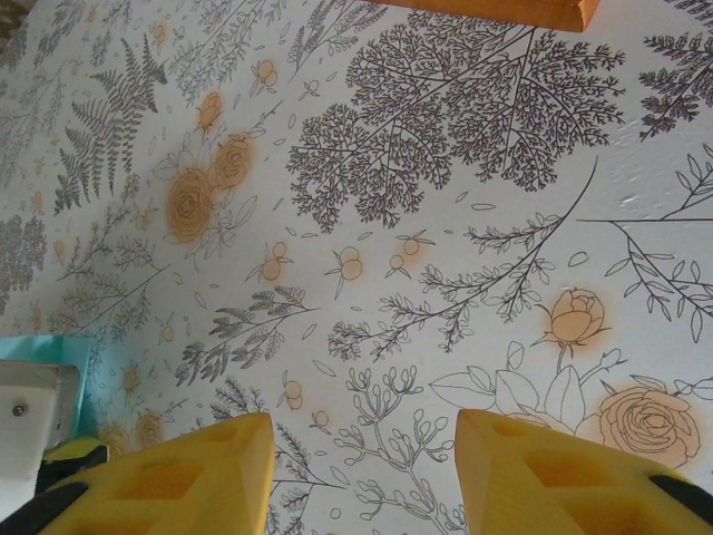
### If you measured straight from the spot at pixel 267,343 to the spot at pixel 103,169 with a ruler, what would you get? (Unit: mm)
197 mm.

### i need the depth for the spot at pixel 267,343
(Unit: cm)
22.0 cm.

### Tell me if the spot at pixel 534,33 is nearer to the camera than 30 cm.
Yes.

